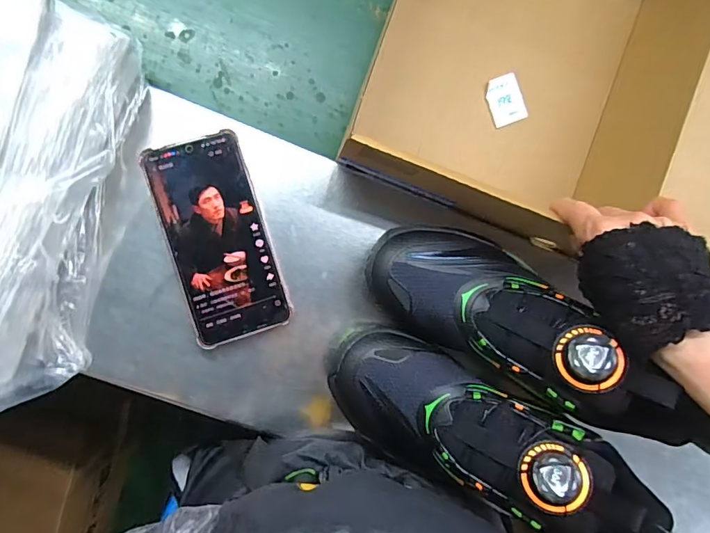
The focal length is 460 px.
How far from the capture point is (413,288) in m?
0.342

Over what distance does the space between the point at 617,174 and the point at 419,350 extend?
26.9cm

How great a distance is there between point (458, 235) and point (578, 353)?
0.126 meters

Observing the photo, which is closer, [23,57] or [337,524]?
[337,524]

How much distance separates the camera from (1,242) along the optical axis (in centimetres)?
29.9

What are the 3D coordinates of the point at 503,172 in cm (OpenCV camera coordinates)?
(14.5, -9.2, 44.8)

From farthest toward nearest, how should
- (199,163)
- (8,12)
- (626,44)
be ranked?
(626,44), (199,163), (8,12)

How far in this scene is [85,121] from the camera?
0.318m

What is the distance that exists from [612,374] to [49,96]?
1.329 feet

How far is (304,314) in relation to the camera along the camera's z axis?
0.388m

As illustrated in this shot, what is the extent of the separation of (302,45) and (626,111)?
0.316m

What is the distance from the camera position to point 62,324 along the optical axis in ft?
1.152

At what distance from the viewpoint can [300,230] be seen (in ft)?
1.277

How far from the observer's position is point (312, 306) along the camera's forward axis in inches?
15.31

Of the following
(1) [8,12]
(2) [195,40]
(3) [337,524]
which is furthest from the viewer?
(2) [195,40]

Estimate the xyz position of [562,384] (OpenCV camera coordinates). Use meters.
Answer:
(0.140, 0.079, 0.307)

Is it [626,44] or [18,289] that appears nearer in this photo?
[18,289]

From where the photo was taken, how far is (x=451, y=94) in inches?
17.18

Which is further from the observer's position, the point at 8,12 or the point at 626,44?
the point at 626,44

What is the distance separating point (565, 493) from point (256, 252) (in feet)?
0.896

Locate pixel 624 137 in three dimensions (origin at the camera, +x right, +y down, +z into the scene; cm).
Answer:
(25.9, -12.4, 43.9)

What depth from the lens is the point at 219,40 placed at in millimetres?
410

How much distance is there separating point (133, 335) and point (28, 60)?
0.206 m
